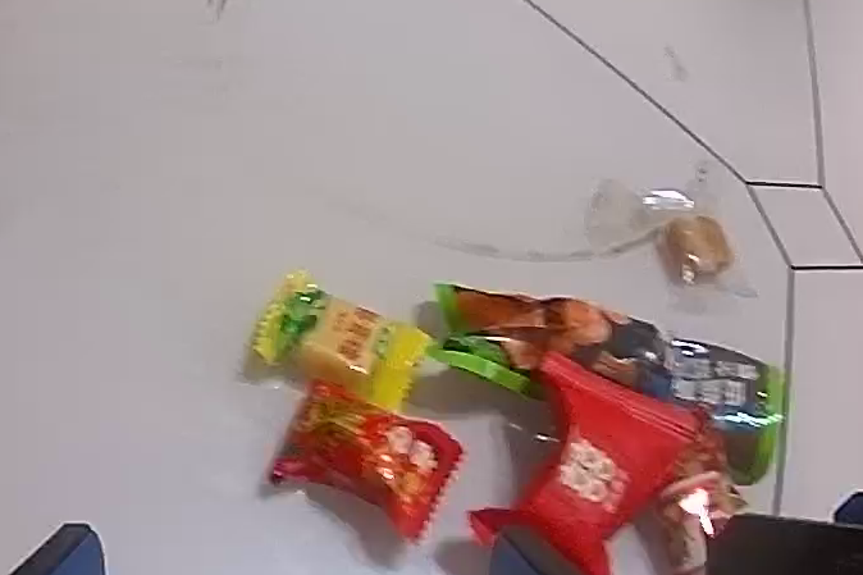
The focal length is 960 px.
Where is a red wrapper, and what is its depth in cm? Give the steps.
Position in the image: (350, 446)
Endpoints: (291, 426), (442, 491)
Span in the image = sqrt((442 - 291)^2 + (491 - 426)^2) = 164 px
Real span ≈ 4.3 cm
Depth = focal length * real span / span in the image = 960 * 4.3 / 164 = 25.2 cm
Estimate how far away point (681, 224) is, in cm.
32.2
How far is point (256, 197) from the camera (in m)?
0.314
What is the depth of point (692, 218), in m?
0.324
